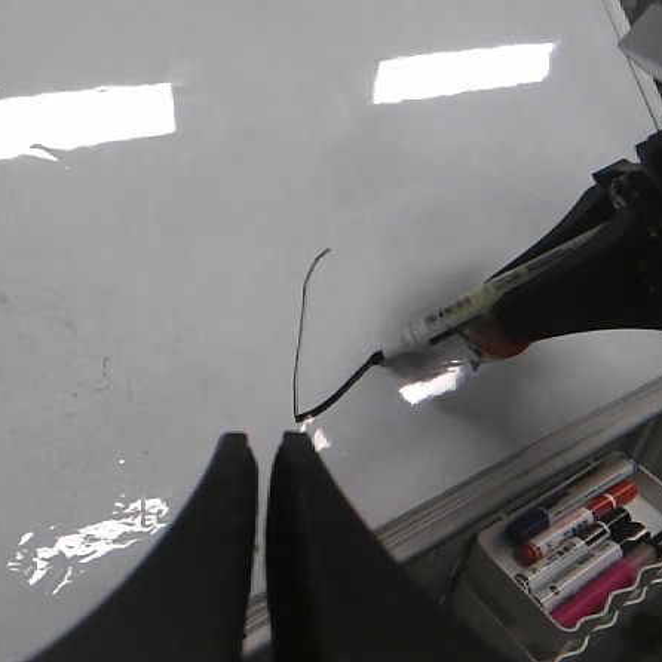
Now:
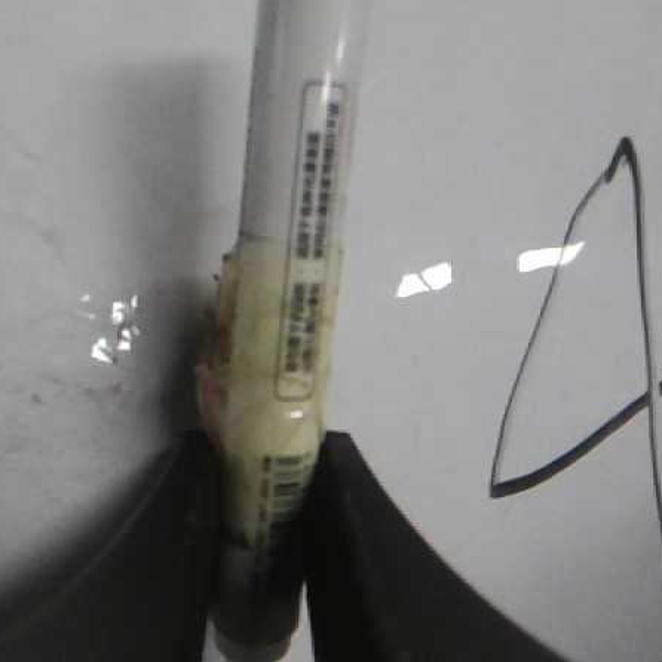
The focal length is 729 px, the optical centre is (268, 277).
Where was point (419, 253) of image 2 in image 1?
[230, 306]
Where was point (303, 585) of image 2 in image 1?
on the gripper
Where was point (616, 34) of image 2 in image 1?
[298, 199]
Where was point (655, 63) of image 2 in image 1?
[320, 208]
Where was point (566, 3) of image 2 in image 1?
[270, 191]
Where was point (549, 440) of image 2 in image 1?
[316, 384]
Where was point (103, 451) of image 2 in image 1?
[108, 408]
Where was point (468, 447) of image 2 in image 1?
[275, 391]
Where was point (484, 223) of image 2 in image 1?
[257, 289]
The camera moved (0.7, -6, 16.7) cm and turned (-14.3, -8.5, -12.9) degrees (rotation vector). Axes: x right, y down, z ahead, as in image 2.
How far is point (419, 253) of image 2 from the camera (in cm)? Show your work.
Match in image 1: (230, 306)
Lens distortion: small
Without the rotation = (230, 306) rotated by (14.3, 8.5, 12.9) degrees = (354, 126)
Parallax in y = 126 − 253 = -127 px
Pixels from centre = 126 − 277 = -151 px
Depth = (focal length × move down − pixels from centre × move ahead) ÷ parallax = (729 × (-6) − (-151) × 16.7) ÷ (-127) = (-4374 − (-2521.7)) ÷ (-127) = -1852.3 ÷ (-127) = 14.6 cm
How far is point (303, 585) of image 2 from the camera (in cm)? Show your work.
Match in image 1: it moves with the camera, so can't triangulate
Depth by eye ≈ 10.1 cm
